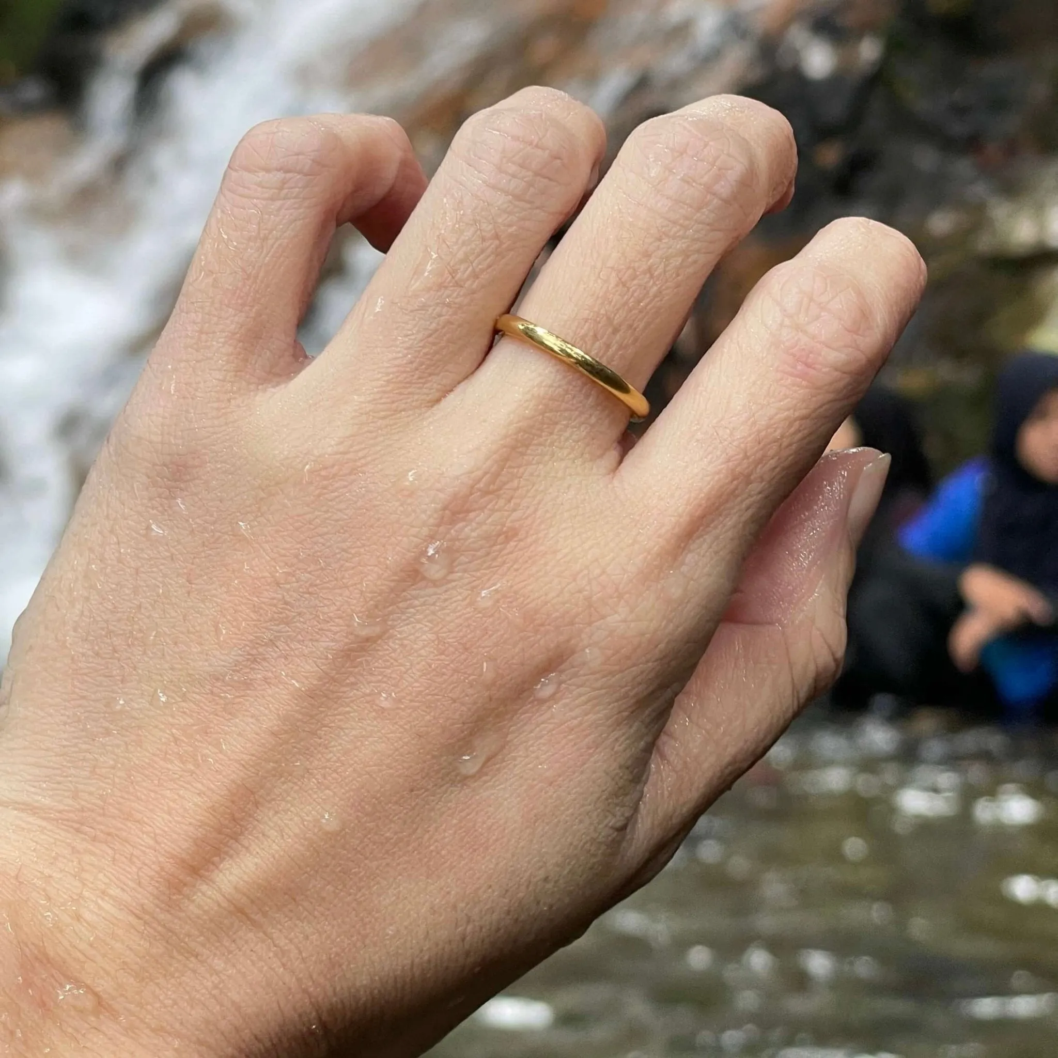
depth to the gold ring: 22.1 centimeters
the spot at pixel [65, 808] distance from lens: 21.9 centimeters
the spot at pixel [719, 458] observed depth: 22.0 centimeters
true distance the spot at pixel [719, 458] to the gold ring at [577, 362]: 1.9 centimeters
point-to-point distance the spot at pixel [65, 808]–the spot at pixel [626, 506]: 6.8 centimeters
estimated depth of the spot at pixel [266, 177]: 23.4 centimeters
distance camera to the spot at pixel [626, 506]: 22.2 centimeters
